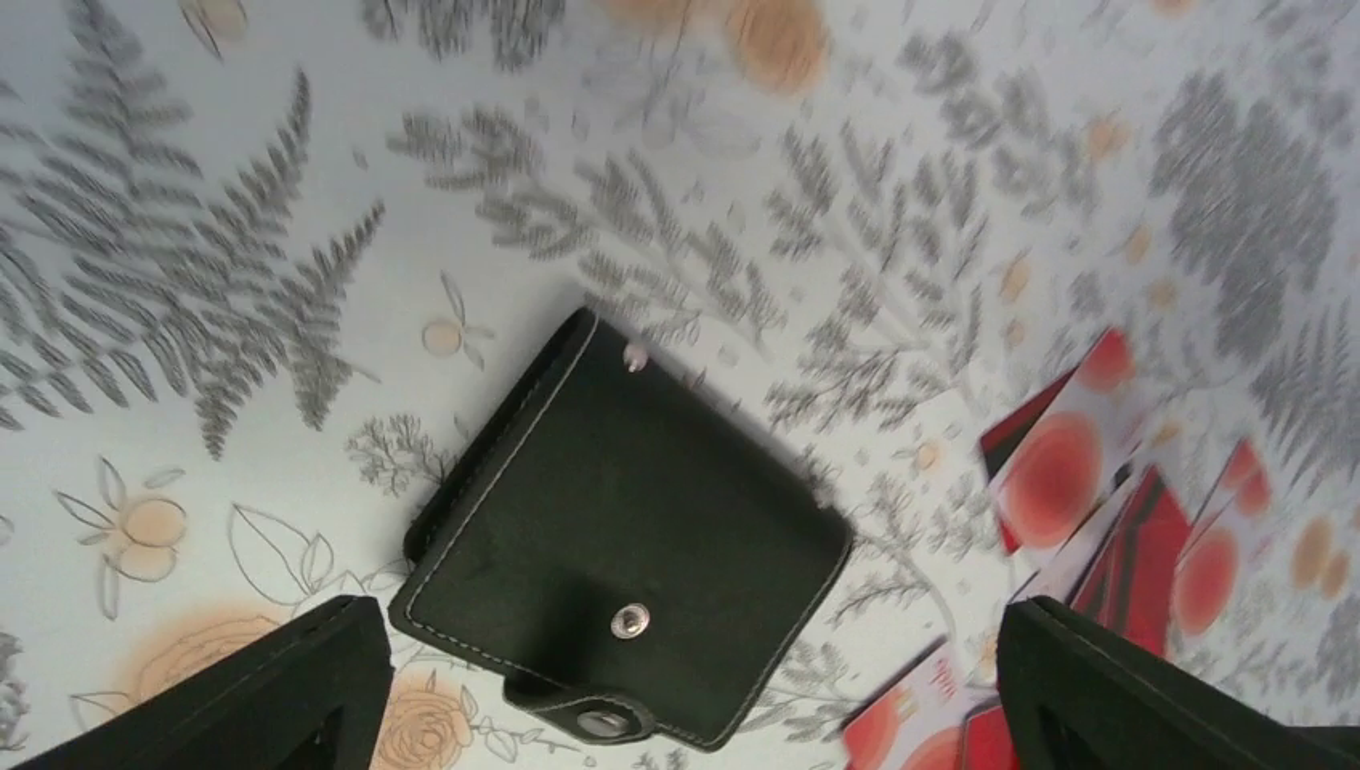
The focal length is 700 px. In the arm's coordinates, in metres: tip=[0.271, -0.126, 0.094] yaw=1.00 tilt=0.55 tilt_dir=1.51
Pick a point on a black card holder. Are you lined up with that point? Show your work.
Black card holder: pixel (626, 549)
Spot straight below the gripper: (546, 487)
Gap right in the picture ~ 0.020 m
Gap up in the picture ~ -0.019 m
Picture right, in the arm's axes = (cos(yaw), sin(yaw)) = (cos(1.00), sin(1.00)) = (0.540, 0.841)
Picture up, in the arm's axes = (-sin(yaw), cos(yaw)) = (-0.841, 0.540)
Move = gap right * picture right + gap up * picture up = 0.020 * (0.540, 0.841) + (-0.019) * (-0.841, 0.540) = (0.027, 0.007) m
New position = tip + move = (0.271, -0.126) + (0.027, 0.007) = (0.298, -0.119) m
Length of the move = sqrt(0.027**2 + 0.007**2) = 0.028 m
Lined up (within 0.02 m)? 0.028 >= 0.02, so no
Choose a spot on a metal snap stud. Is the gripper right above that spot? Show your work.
Metal snap stud: pixel (631, 621)
Spot straight below the gripper: (546, 487)
Gap right in the picture ~ 0.020 m
Gap up in the picture ~ -0.038 m
Picture right, in the arm's axes = (cos(yaw), sin(yaw)) = (cos(1.00), sin(1.00)) = (0.540, 0.841)
Picture up, in the arm's axes = (-sin(yaw), cos(yaw)) = (-0.841, 0.540)
Move = gap right * picture right + gap up * picture up = 0.020 * (0.540, 0.841) + (-0.038) * (-0.841, 0.540) = (0.043, -0.004) m
New position = tip + move = (0.271, -0.126) + (0.043, -0.004) = (0.314, -0.130) m
Length of the move = sqrt(0.043**2 + (-0.004)**2) = 0.043 m
Lined up (within 0.02 m)? 0.043 >= 0.02, so no
